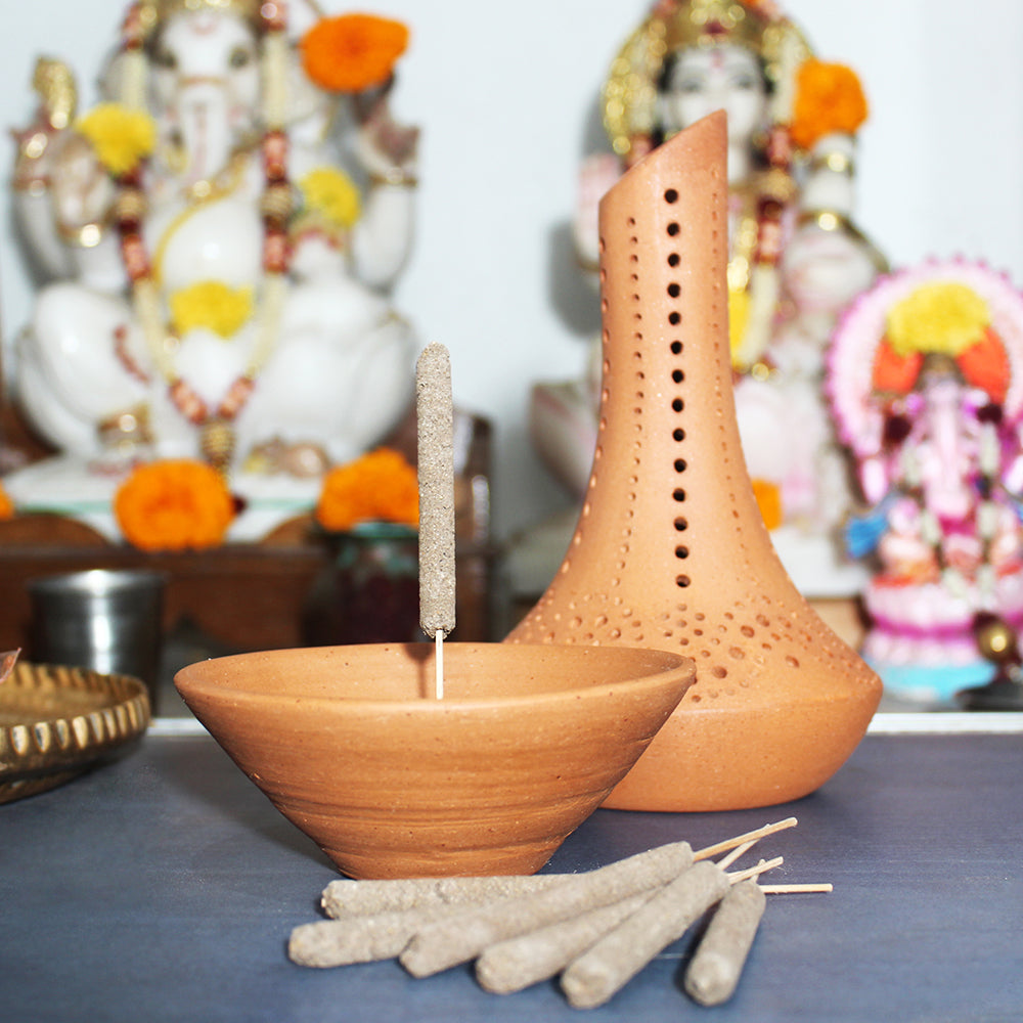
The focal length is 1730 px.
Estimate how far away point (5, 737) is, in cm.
50.4
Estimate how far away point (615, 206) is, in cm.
56.2
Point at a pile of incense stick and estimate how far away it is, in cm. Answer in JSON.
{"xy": [559, 924], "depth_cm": 39.0}
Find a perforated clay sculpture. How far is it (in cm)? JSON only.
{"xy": [693, 517], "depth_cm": 54.7}
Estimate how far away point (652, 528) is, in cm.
54.6
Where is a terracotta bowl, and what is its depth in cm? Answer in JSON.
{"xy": [437, 750], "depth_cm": 40.4}
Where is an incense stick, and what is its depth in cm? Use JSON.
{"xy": [437, 497], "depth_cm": 43.9}
